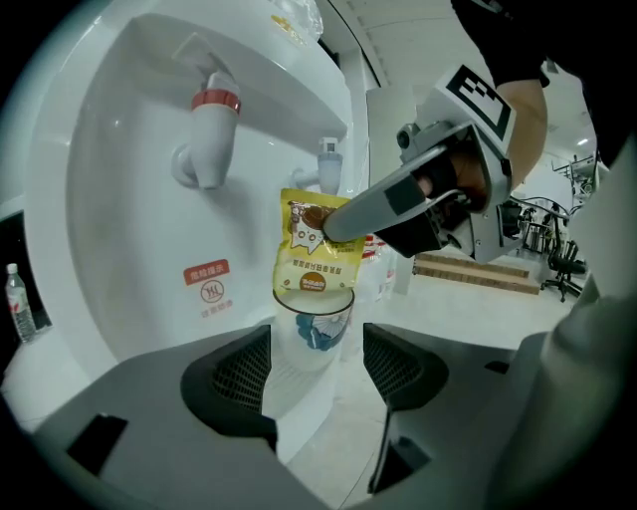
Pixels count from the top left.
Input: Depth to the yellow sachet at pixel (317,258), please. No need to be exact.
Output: 14 cm.
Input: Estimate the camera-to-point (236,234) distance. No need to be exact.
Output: 12 cm.
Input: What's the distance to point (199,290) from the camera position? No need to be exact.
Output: 10 cm.
